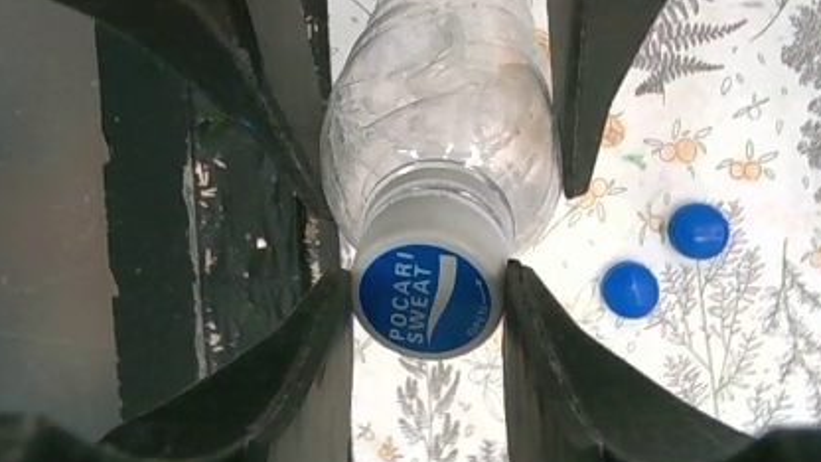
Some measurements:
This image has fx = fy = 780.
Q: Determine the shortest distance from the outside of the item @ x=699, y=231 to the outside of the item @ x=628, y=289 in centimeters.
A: roughly 1.8 cm
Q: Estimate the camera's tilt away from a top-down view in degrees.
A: roughly 10 deg
